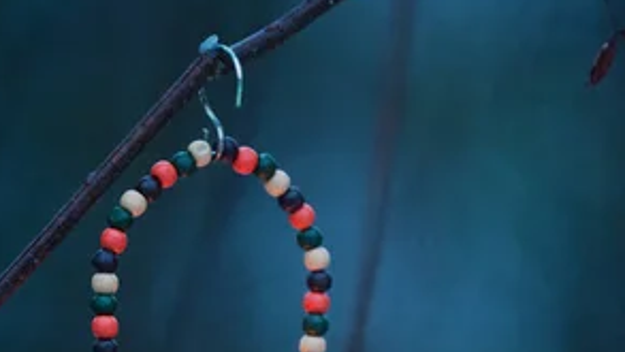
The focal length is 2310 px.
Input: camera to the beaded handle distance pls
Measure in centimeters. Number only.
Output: 72.2
